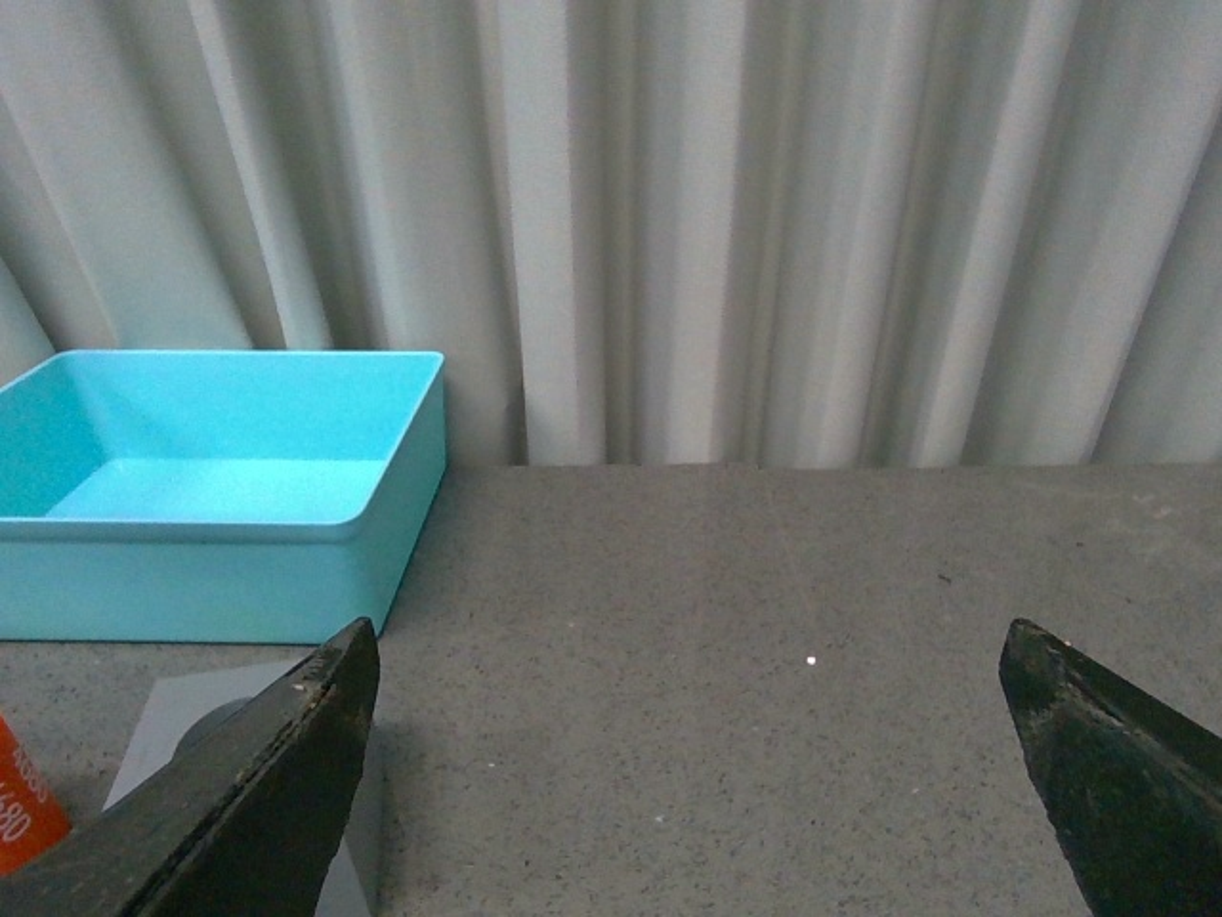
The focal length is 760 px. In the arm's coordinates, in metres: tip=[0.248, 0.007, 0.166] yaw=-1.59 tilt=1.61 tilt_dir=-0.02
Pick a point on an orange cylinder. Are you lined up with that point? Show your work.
Orange cylinder: pixel (35, 826)
Going straight down, the gripper lands: below the image
Error right in the image ≈ -0.270 m
Error up in the image ≈ 0.140 m
Image right, in the arm's axes = (cos(yaw), sin(yaw)) = (cos(-1.59), sin(-1.59)) = (-0.019, -1.000)
Image up, in the arm's axes = (-sin(yaw), cos(yaw)) = (1.000, -0.019)
Move = error right × image right + error up × image up = -0.270 × (-0.019, -1.000) + 0.140 × (1.000, -0.019) = (0.145, 0.267) m
New position = tip + move = (0.248, 0.007) + (0.145, 0.267) = (0.393, 0.274) m
Distance to move = √(0.145² + 0.267²) = 0.304 m
Lined up (within 0.02 m)? 0.304 ≥ 0.02, so no
